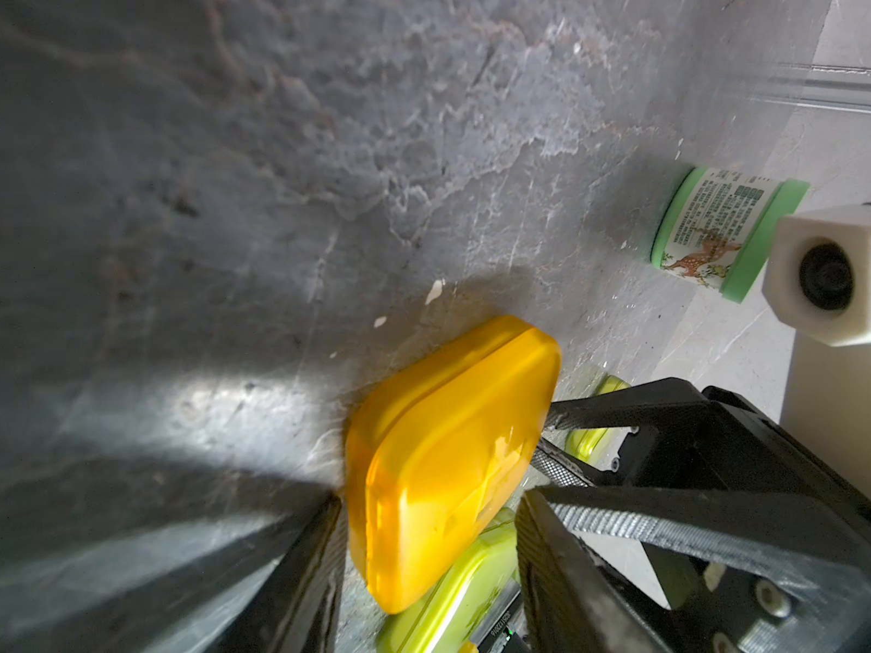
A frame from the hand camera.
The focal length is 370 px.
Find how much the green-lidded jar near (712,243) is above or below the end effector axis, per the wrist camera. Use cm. 3 centimetres up
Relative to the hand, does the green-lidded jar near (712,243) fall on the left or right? right
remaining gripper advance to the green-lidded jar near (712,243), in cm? 13 centimetres
